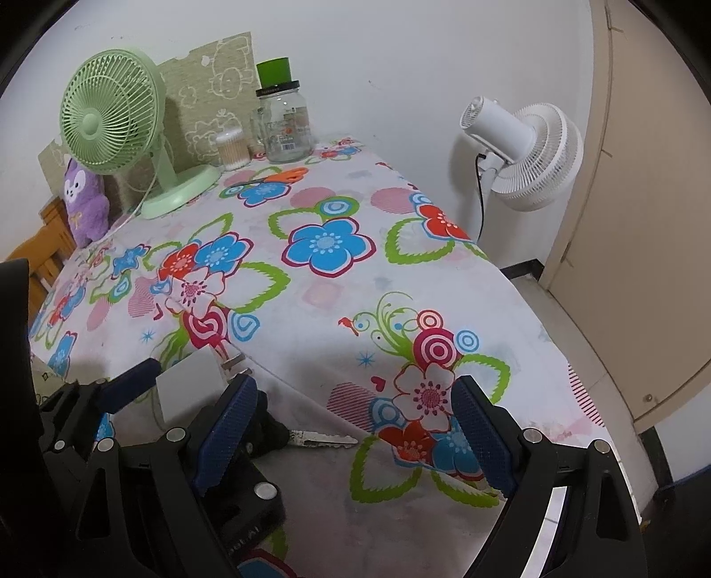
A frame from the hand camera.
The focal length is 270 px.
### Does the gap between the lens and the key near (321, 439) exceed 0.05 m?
yes

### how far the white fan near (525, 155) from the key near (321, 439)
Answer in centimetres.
61.6 cm

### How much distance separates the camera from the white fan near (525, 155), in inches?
16.9 in

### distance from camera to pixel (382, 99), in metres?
0.473 m

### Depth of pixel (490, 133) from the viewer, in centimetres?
42.1 cm

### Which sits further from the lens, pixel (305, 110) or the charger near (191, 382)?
pixel (305, 110)

